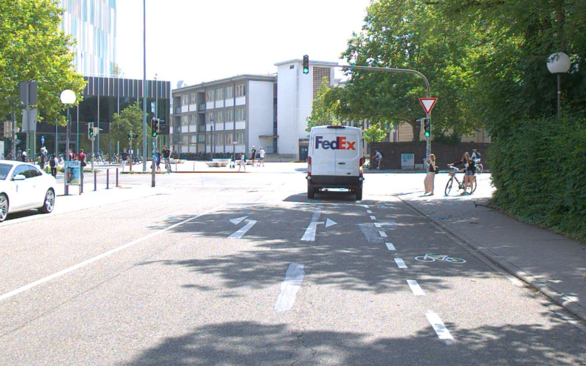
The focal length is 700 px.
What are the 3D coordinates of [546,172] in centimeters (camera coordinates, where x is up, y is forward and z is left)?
(22, 1556, -565)

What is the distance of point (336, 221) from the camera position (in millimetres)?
16776

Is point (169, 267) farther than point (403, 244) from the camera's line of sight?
No

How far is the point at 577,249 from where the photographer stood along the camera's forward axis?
1166 centimetres

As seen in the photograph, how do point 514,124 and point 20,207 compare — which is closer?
point 20,207

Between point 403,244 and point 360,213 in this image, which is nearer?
point 403,244

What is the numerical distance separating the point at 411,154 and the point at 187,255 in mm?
53882

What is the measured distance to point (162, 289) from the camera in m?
8.08

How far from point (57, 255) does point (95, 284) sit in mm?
3173

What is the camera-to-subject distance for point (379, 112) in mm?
61409

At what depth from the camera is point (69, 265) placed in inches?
397

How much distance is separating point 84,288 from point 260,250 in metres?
3.87

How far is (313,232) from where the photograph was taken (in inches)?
565

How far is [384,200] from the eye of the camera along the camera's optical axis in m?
25.3

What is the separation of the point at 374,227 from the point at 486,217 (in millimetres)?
3678

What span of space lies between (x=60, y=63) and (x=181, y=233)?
22.1 metres

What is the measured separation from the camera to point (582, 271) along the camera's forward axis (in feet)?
31.0

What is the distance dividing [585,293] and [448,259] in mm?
3217

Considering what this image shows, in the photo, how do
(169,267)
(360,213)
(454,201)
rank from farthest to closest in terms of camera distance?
(454,201) > (360,213) > (169,267)

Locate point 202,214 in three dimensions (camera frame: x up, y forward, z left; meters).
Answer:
(-0.77, 18.47, 2.35)

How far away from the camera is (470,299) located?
779 cm

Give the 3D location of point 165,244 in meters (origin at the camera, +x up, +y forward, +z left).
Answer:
(-1.00, 12.23, 2.20)

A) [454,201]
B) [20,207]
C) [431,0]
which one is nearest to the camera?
[20,207]
